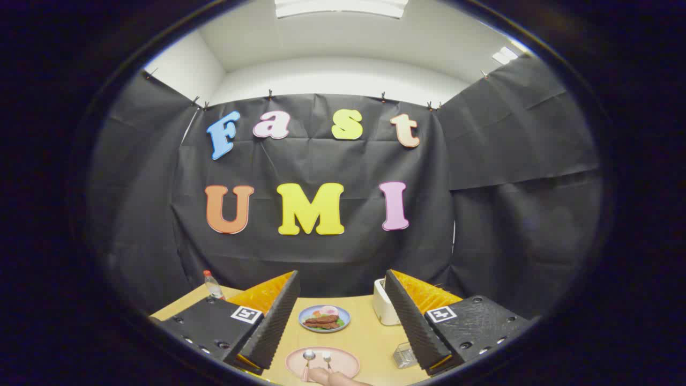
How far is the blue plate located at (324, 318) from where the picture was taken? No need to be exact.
49 cm
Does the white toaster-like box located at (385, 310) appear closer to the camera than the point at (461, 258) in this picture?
yes
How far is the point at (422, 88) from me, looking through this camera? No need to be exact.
109 cm
